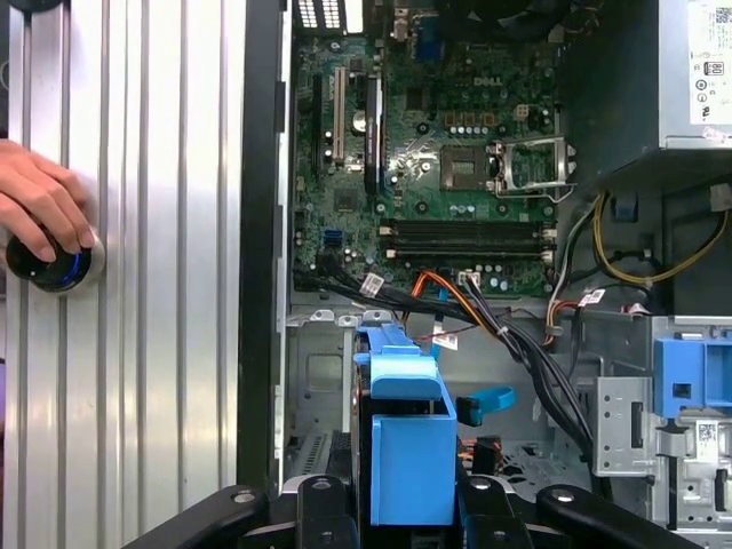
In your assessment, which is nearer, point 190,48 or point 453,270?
point 453,270

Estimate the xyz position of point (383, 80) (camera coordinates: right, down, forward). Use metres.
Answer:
(0.016, -0.158, 0.359)

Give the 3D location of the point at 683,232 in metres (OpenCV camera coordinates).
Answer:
(0.287, -0.042, 0.403)

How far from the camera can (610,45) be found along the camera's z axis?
1.119 feet

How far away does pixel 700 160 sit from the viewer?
305 millimetres

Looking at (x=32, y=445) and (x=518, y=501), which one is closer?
(x=518, y=501)

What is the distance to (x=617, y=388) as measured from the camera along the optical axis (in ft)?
0.898

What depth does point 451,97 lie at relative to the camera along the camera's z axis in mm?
426

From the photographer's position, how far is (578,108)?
0.395 m

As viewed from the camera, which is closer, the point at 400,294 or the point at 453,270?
the point at 400,294

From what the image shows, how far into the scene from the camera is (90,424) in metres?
0.442

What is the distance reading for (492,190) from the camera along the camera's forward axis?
16.66 inches

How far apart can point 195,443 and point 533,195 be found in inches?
15.68

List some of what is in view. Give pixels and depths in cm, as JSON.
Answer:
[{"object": "knob", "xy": [50, 269], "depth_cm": 40.2}]

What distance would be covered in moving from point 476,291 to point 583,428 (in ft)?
0.423

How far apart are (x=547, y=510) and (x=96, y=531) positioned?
491 mm

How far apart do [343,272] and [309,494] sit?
262mm

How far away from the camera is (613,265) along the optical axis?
1.406 ft
